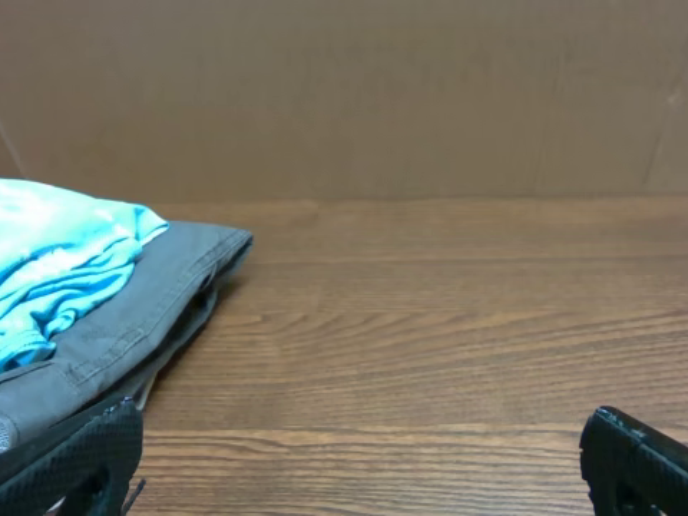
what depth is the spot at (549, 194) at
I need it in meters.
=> 0.603 meters.
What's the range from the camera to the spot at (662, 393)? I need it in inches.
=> 12.2 inches.
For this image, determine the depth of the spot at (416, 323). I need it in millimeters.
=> 389 millimeters.
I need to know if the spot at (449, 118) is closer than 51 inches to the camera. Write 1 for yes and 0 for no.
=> 1
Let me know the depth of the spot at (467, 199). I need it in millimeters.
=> 606 millimeters.
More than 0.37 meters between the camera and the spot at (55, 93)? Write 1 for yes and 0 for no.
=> 1
